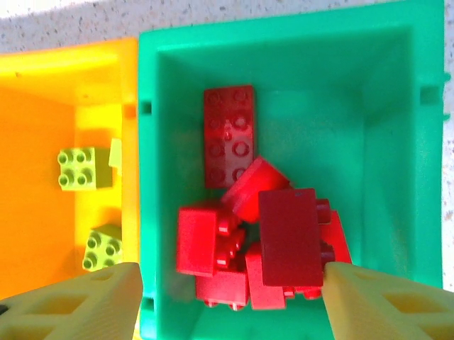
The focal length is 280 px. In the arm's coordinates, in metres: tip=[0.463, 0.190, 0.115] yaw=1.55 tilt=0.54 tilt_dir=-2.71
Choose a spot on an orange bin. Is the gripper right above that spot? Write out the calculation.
Orange bin: at (35, 227)
Where the gripper would land: (268, 226)
Gap right in the image ≈ -0.160 m
Gap up in the image ≈ 0.000 m
Image right, in the arm's axes = (cos(yaw), sin(yaw)) = (cos(1.55), sin(1.55)) = (0.021, 1.000)
Image up, in the arm's axes = (-sin(yaw), cos(yaw)) = (-1.000, 0.021)
Move = gap right * image right + gap up * image up = -0.160 * (0.021, 1.000) + 0.000 * (-1.000, 0.021) = (-0.003, -0.160) m
Target = tip + move = (0.463, 0.190) + (-0.003, -0.160) = (0.460, 0.030) m
Distance to move = sqrt((-0.003)^2 + (-0.160)^2) = 0.160 m
Lined up (within 0.02 m)? 0.160 >= 0.02, so no
